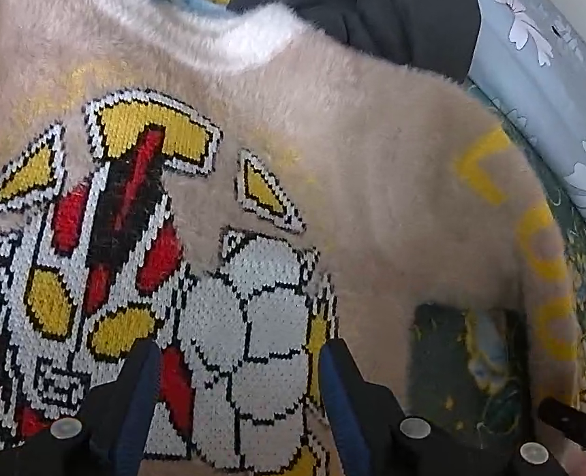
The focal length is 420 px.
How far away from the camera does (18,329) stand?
142 millimetres

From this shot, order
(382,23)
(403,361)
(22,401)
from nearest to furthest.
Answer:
1. (22,401)
2. (403,361)
3. (382,23)

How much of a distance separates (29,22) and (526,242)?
0.33m

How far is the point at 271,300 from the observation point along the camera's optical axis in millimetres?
201

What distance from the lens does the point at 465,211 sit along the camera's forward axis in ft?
0.79

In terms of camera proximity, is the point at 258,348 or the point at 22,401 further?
the point at 258,348

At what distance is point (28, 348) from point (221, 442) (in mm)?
91

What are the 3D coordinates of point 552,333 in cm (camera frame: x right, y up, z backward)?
(19.2, -6.8, -25.9)

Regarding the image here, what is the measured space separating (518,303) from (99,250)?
290 millimetres

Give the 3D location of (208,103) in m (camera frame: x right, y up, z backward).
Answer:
(-0.046, 0.075, -0.220)

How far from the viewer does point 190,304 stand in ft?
0.60

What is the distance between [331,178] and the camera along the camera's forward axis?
23.2 centimetres

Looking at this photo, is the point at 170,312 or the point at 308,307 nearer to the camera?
the point at 170,312

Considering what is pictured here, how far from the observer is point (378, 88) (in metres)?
0.23

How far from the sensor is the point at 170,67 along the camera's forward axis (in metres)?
0.21

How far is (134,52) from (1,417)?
0.20 meters

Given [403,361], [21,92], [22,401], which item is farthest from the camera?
[403,361]

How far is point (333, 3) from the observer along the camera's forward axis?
265 mm

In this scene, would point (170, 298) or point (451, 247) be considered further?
point (451, 247)

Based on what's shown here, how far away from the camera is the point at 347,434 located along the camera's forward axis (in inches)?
3.52

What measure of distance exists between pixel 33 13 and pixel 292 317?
21.9 cm

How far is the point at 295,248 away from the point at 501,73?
1.210 ft

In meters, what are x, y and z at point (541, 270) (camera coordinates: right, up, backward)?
(0.171, -0.021, -0.250)
